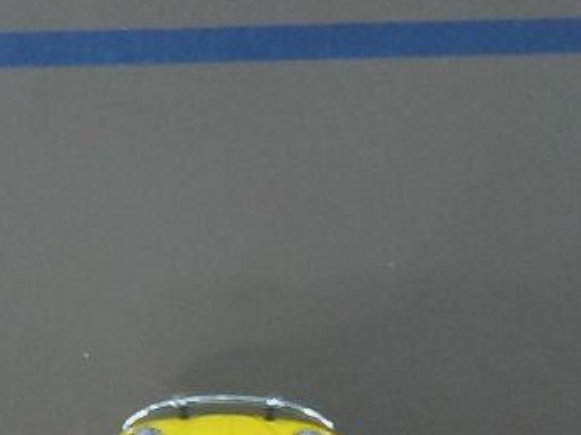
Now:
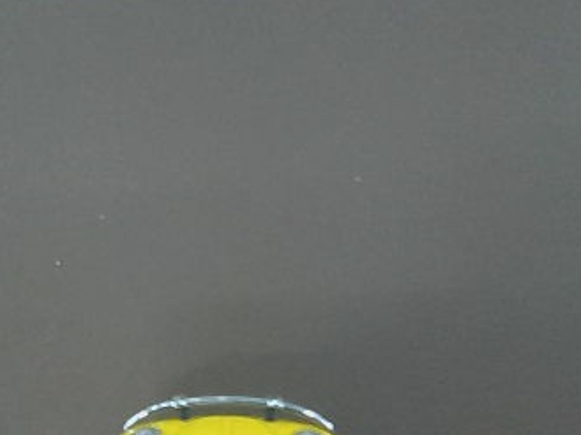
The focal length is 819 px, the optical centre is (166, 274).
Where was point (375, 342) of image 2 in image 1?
[414, 434]
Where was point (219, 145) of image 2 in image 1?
[251, 229]
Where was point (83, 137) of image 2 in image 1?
[112, 221]
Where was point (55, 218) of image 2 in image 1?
[85, 307]
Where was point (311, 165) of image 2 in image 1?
[345, 249]
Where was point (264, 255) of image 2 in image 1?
[299, 344]
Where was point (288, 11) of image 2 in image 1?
[318, 87]
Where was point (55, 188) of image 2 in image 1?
[84, 275]
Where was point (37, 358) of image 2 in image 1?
out of view
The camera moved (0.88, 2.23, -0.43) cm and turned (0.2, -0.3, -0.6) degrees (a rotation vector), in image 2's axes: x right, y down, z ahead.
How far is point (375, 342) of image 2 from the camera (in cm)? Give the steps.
Same point in image 1: (414, 434)
Lens distortion: small
Corrected for the turn = (414, 434) rotated by (-0.2, 0.3, 0.6) degrees = (417, 440)
Disparity in y = 440 - 342 = 98 px
Pixels from centre = 440 - 274 = 166 px
Depth = (focal length * move down - pixels from centre * move ahead) / disparity = (819 * 2.23 - 166 * (-0.43)) / 98 = (1826.37 - (-71.38)) / 98 = 1897.75 / 98 = 19.4 cm
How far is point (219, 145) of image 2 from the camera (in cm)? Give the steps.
Same point in image 1: (251, 229)
Lens distortion: small
Corrected for the turn = (251, 229) rotated by (-0.2, 0.3, 0.6) degrees = (256, 233)
Disparity in y = 233 - 145 = 88 px
Pixels from centre = 233 - 274 = -41 px
Depth = (focal length * move down - pixels from centre * move ahead) / disparity = (819 * 2.23 - (-41) * (-0.43)) / 88 = (1826.37 - 17.63) / 88 = 1808.74 / 88 = 20.6 cm
